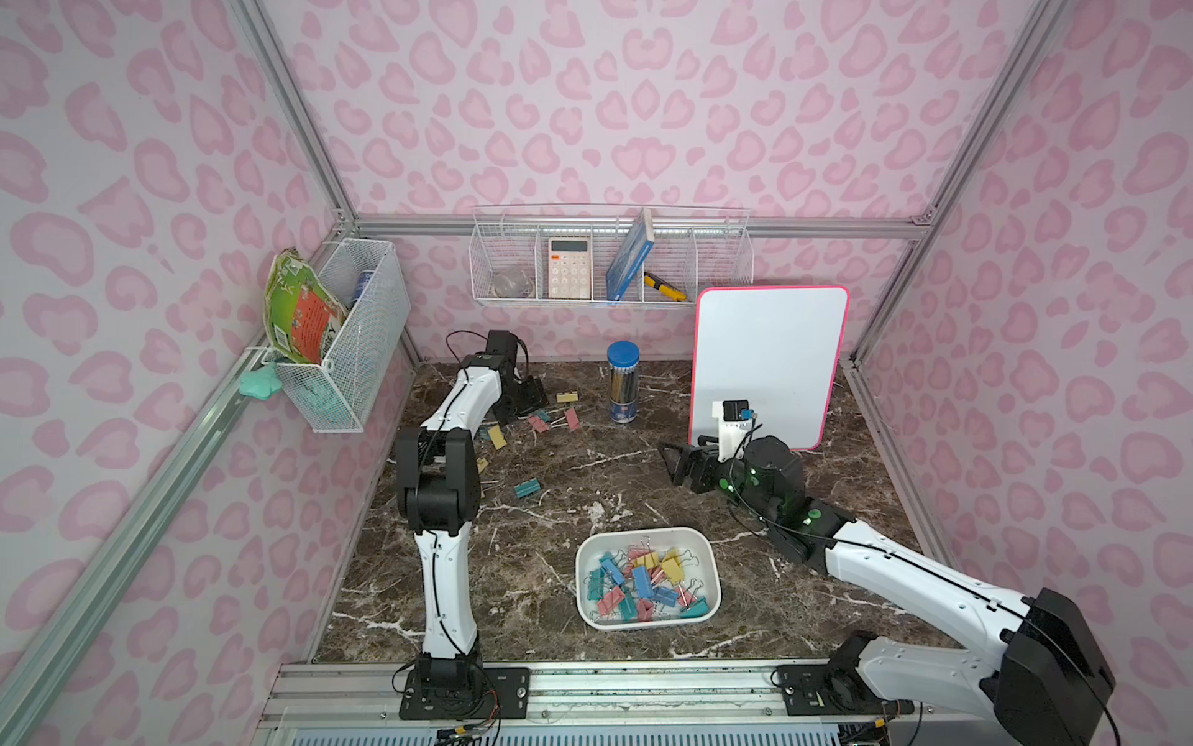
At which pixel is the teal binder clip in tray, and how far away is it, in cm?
(596, 577), 85.2 cm
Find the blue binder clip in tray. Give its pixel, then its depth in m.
(613, 571), 0.850 m
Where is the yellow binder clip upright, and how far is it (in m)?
(496, 433), 1.047 m
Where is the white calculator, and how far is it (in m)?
(570, 256), 0.956 m
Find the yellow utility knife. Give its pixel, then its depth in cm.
(671, 291), 98.1 cm
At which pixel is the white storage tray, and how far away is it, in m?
(626, 577), 0.834 m
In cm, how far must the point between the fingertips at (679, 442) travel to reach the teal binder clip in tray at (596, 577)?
29.8
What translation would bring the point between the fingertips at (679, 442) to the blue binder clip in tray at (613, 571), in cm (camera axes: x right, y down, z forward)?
-11.1, 24.3, 6.6
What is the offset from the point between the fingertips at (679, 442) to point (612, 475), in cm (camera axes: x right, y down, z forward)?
-11.4, 9.3, 22.6
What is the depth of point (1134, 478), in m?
0.63
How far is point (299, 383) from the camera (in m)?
0.72
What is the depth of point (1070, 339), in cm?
71.1
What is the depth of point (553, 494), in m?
0.99
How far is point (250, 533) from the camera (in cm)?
72.6
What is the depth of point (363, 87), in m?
0.79
